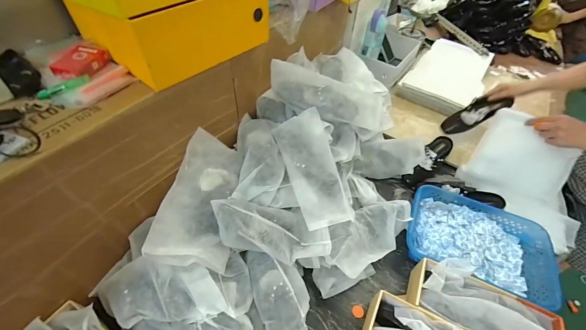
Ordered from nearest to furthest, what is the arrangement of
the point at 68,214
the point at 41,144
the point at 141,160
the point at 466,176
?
the point at 41,144 < the point at 68,214 < the point at 141,160 < the point at 466,176

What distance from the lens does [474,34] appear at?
160.4 cm

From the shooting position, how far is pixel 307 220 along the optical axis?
2.142 feet

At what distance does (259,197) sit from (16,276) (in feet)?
1.487

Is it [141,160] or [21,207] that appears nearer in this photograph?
[21,207]

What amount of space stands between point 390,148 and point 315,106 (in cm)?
34.6

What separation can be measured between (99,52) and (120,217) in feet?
1.107

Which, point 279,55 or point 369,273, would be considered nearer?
point 369,273

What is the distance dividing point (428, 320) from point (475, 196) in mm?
449

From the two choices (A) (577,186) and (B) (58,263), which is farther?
(A) (577,186)

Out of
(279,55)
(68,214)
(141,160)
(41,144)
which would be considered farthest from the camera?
(279,55)

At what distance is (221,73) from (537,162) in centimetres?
89.6

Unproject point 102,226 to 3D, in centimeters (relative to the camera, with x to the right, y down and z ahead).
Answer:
(-38.0, 12.2, 53.5)

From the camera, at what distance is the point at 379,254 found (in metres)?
0.669

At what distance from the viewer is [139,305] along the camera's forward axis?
533 millimetres

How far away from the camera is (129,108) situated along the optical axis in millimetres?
462

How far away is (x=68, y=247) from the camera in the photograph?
1.678ft

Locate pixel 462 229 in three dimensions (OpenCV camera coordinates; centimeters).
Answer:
(47.1, 17.9, 74.7)

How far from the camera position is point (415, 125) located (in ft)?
3.553

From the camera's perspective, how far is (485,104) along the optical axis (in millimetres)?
920

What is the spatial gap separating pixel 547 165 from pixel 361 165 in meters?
0.504

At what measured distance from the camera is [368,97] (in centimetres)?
78.9

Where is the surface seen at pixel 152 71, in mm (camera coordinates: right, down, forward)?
(-244, -163, 468)
